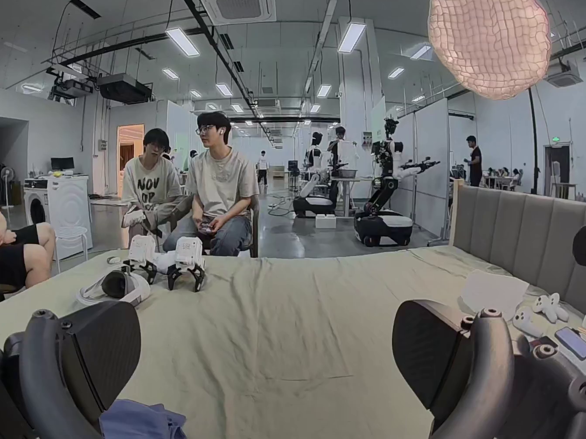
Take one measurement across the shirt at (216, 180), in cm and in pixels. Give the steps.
Actual size ≈ 43.1 cm
Edge pixels: (196, 194), (249, 160)
Apparent size = √((249 - 196)² + (194 - 160)²) = 63 px
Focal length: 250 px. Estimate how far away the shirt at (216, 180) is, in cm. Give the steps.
Distance = focal length · actual size / apparent size = 250 · 43.1 / 63 = 171.0 cm
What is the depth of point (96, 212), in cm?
484.4
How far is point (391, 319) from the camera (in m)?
0.611
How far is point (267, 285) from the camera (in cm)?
89.9
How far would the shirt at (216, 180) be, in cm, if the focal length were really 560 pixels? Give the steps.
Distance = focal length · actual size / apparent size = 560 · 43.1 / 63 = 383.1 cm
